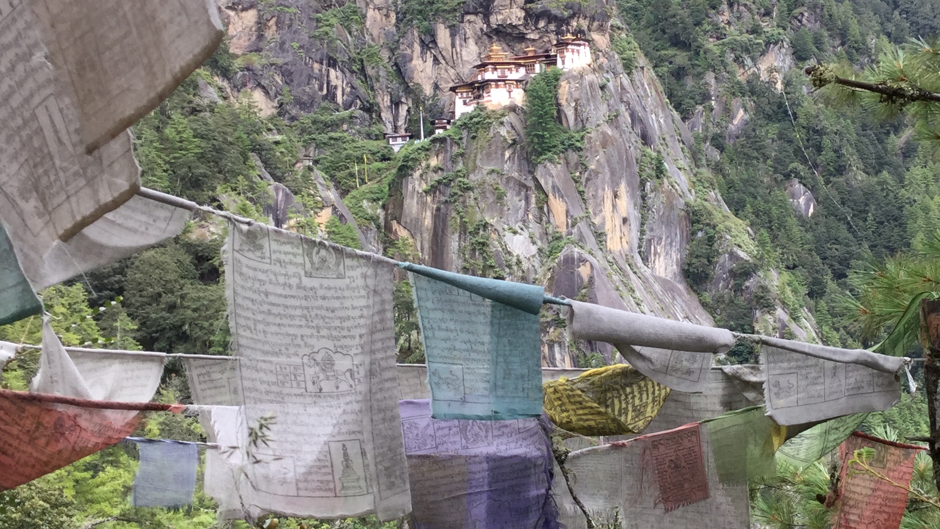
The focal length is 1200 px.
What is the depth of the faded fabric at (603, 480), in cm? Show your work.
Opposite edges: (604, 444), (604, 521)
Real span ≈ 26.4 cm
Apparent span = 521 - 444 = 77 px
Depth = focal length × real span / apparent span = 1200 × 26.4 / 77 = 411.4 cm
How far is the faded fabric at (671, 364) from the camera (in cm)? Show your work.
Opposite edges: (620, 352), (712, 362)
Real span ≈ 27.4 cm
Apparent span = √((712 - 620)² + (362 - 352)²) = 93 px
Depth = focal length × real span / apparent span = 1200 × 27.4 / 93 = 353.5 cm
